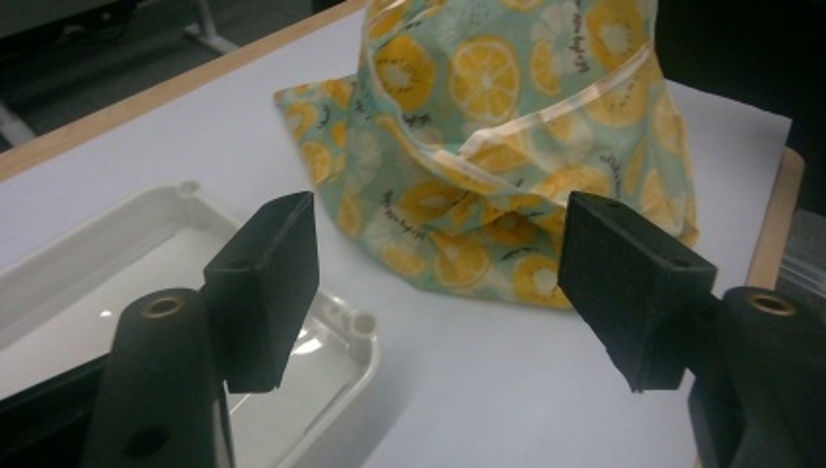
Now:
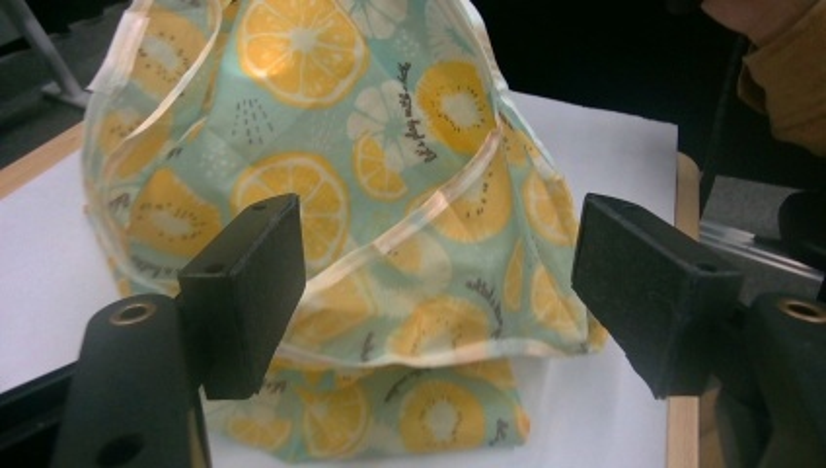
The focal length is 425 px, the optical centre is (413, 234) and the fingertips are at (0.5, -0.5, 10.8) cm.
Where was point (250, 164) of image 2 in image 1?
[467, 39]
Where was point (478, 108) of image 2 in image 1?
[629, 39]
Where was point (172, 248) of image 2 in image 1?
[390, 97]
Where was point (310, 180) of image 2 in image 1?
[501, 61]
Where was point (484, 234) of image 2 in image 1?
[621, 123]
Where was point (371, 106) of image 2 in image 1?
[551, 19]
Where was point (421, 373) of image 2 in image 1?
[530, 250]
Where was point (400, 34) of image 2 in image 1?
out of view
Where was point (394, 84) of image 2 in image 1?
[572, 5]
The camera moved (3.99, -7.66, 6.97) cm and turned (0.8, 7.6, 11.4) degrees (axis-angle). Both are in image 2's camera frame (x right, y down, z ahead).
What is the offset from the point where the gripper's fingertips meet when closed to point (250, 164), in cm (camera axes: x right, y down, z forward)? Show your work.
Match in image 1: (467, 39)
Lens distortion: small
With the camera's turn undone = (467, 39) rotated by (-0.8, -7.6, -11.4) degrees = (372, 45)
Disparity in x = 372 - 250 = 122 px
Pixels from centre = 372 - 413 = -41 px
Depth = (focal length * move right - pixels from centre * move ahead) / disparity = (425 * 3.99 - (-41) * 6.97) / 122 = (1695.75 - (-285.77)) / 122 = 1981.52 / 122 = 16.2 cm
Right of the camera = (x - centre x) * depth / focal length = (250 - 413) * 16.2 / 425 = -6.2 cm
Down from the camera = (y - centre y) * depth / focal length = (164 - 234) * 16.2 / 425 = -2.7 cm
Offset = (right, down, depth) - fingertips = (-6.2, -2.7, 16.2) - (0.5, -0.5, 10.8) = (-6.7, -2.2, 5.4) cm
Would the fingertips close on that exact spot? no
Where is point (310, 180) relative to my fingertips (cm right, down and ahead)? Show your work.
Match in image 1: (501, 61)
Lens distortion: small
With the camera's turn undone = (501, 61) rotated by (-0.8, -7.6, -11.4) degrees = (409, 62)
Disparity in y = 62 - 180 = -118 px
Pixels from centre = 62 - 234 = -172 px
Depth = (focal length * move down - pixels from centre * move ahead) / disparity = (425 * (-7.66) - (-172) * 6.97) / (-118) = (-3255.5 - (-1198.84)) / (-118) = -2056.66 / (-118) = 17.4 cm
Right of the camera = (x - centre x) * depth / focal length = (310 - 413) * 17.4 / 425 = -4.2 cm
Down from the camera = (y - centre y) * depth / focal length = (180 - 234) * 17.4 / 425 = -2.2 cm
Offset = (right, down, depth) - fingertips = (-4.2, -2.2, 17.4) - (0.5, -0.5, 10.8) = (-4.7, -1.7, 6.6) cm
Would the fingertips close on that exact spot? no
